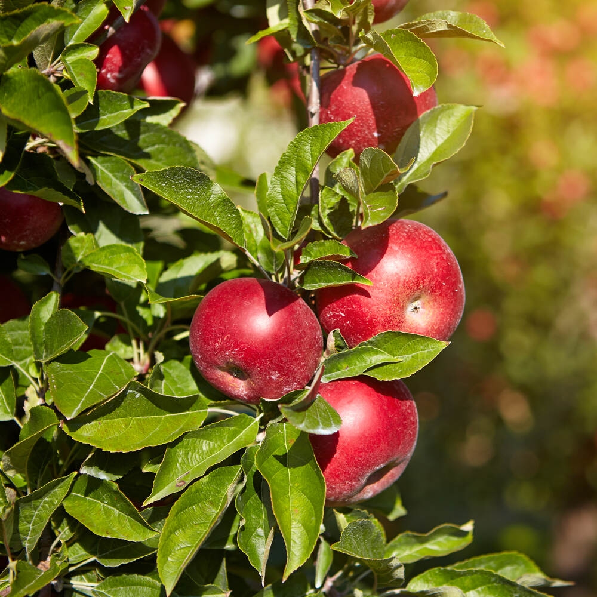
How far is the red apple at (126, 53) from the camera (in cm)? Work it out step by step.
Edges: (114, 6), (114, 90)
Real size ≈ 4.2 cm
Size in pixels = 90 − 6 = 84 px
Focal length ≈ 2410 px
Depth = focal length × real size ÷ size in pixels = 2410 × 4.2 ÷ 84 = 120.5 cm
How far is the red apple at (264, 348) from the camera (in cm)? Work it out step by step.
Edges: (189, 340), (323, 340)
Real size ≈ 6.4 cm
Size in pixels = 323 − 189 = 134 px
Depth = focal length × real size ÷ size in pixels = 2410 × 6.4 ÷ 134 = 115.1 cm
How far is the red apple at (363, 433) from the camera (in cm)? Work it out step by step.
Edges: (359, 376), (359, 502)
Real size ≈ 6.1 cm
Size in pixels = 502 − 376 = 126 px
Depth = focal length × real size ÷ size in pixels = 2410 × 6.1 ÷ 126 = 116.7 cm
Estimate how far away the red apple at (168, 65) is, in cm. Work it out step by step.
Edges: (166, 34), (166, 96)
Real size ≈ 3.4 cm
Size in pixels = 96 − 34 = 62 px
Depth = focal length × real size ÷ size in pixels = 2410 × 3.4 ÷ 62 = 132.2 cm
